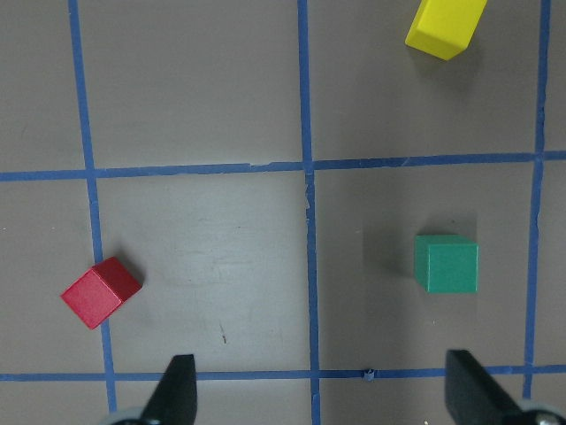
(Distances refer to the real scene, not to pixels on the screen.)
Q1. How much is the distance from the point at <51, 234> to the point at <523, 401>?
A1. Looks like 566 millimeters.

Q2. For this image, determine the depth of the point at <523, 401>.
A2. 464 millimeters from the camera.

Q3. What's the depth to the point at <203, 22>?
A3. 423 millimeters, roughly.

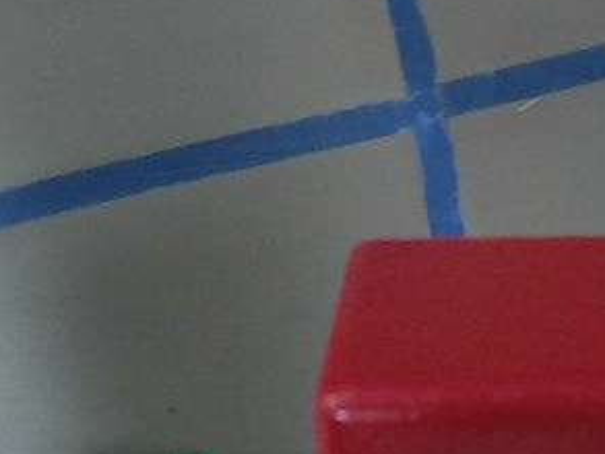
Q4. How much is the distance from the point at <554, 393> to the point at <533, 374>?
A4. Looks like 4 millimeters.

Q5. For this image, determine the depth of the point at <554, 91>.
A5. 263 millimeters from the camera.

Q6. What's the depth to the point at <533, 374>?
A6. 104 millimeters, roughly.

